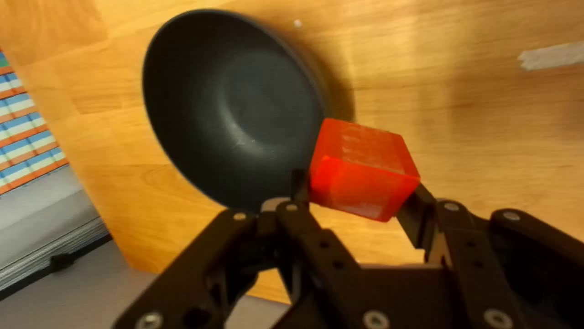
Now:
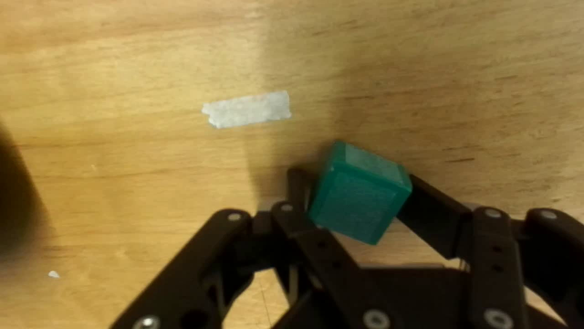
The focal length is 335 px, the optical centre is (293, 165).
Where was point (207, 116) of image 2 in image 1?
[521, 61]
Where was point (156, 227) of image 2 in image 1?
[444, 149]
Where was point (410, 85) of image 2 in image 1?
out of view
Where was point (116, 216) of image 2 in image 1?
[413, 140]
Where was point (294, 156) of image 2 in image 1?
out of view
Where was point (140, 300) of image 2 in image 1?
on the gripper
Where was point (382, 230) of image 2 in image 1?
moved
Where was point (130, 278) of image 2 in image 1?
hidden
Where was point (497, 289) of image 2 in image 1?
on the gripper
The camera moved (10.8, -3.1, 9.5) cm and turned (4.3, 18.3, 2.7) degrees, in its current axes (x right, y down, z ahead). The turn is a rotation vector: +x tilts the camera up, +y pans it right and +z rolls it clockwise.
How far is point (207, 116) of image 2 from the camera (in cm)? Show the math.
Match in image 1: (521, 61)
Lens distortion: small
Corrected for the turn = (521, 61) rotated by (-4.3, -18.3, -2.7) degrees = (382, 94)
Shift in x = 382 − 207 = 175 px
Pixels from centre = 382 − 293 = 89 px
Depth = (focal length × move right − pixels from centre × move ahead) ÷ shift = (335 × 10.8 − 89 × 9.5) ÷ 175 = (3618 − 845.5) ÷ 175 = 2772.5 ÷ 175 = 15.8 cm
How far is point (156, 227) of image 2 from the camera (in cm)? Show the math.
Match in image 1: (444, 149)
Lens distortion: small
Corrected for the turn = (444, 149) rotated by (-4.3, -18.3, -2.7) degrees = (328, 171)
Shift in x = 328 − 156 = 172 px
Pixels from centre = 328 − 293 = 35 px
Depth = (focal length × move right − pixels from centre × move ahead) ÷ shift = (335 × 10.8 − 35 × 9.5) ÷ 172 = (3618 − 332.5) ÷ 172 = 3285.5 ÷ 172 = 19.1 cm
